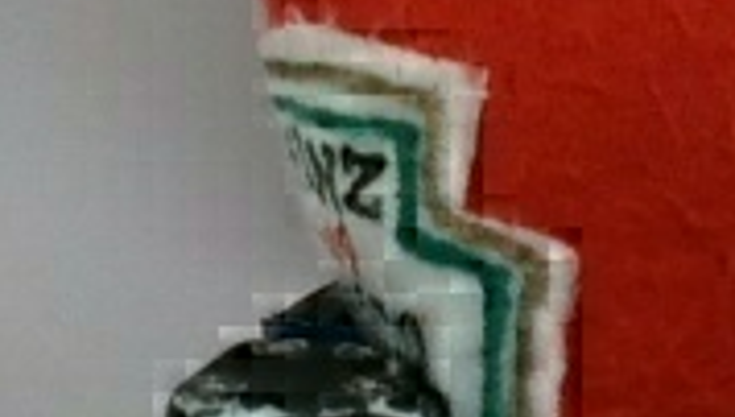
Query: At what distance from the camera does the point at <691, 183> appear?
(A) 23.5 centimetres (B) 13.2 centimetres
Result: (B) 13.2 centimetres
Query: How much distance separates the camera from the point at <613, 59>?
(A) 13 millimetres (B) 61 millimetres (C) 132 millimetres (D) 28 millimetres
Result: (C) 132 millimetres
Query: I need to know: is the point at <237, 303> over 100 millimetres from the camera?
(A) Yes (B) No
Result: (A) Yes
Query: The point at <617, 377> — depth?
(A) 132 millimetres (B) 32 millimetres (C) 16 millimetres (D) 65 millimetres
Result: (A) 132 millimetres
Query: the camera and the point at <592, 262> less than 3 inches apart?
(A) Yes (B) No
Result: (B) No
